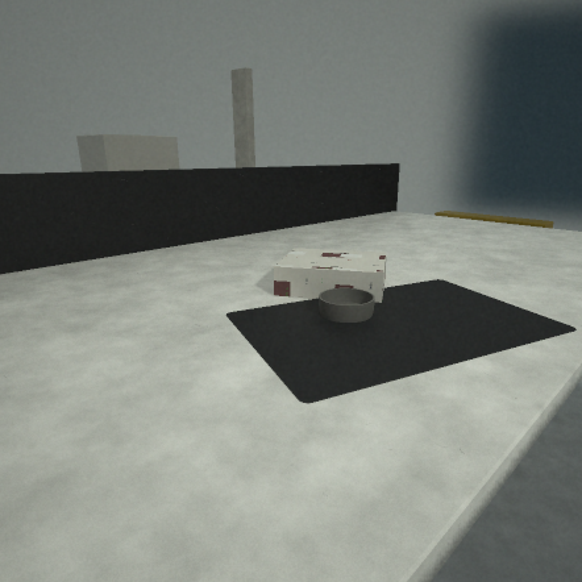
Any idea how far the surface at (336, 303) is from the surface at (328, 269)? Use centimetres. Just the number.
5
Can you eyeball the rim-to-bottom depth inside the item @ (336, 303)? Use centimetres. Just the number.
2
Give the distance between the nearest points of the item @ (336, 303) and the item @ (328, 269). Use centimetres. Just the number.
1
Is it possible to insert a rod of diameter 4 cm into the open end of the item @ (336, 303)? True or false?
true
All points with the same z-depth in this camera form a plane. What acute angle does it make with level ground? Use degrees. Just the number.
72
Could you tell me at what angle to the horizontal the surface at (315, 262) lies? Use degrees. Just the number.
1
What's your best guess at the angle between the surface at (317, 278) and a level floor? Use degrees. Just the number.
90
